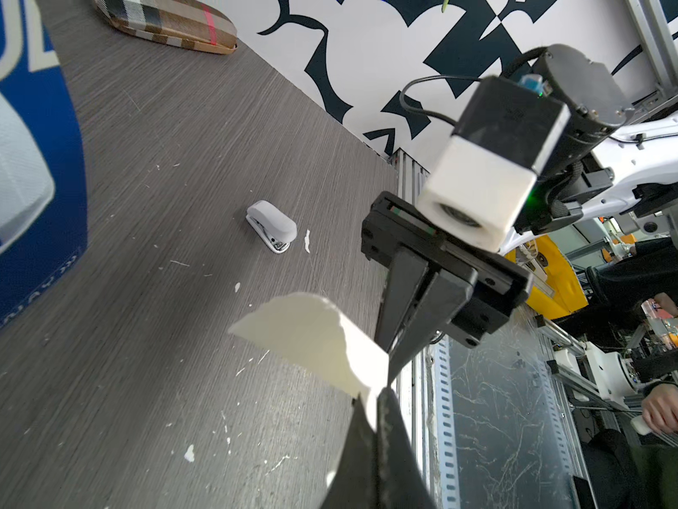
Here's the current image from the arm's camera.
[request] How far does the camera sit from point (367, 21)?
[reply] 48.4 centimeters
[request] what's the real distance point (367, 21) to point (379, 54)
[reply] 5.3 centimeters
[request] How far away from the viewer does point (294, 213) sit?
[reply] 40.4 centimeters
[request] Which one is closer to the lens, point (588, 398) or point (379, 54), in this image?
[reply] Point (379, 54)
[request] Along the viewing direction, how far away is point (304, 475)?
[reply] 28.3 centimeters
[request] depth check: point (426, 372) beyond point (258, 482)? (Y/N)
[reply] Y
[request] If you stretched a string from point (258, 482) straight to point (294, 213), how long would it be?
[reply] 27.8 centimeters
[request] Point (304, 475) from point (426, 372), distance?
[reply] 21.8 centimeters
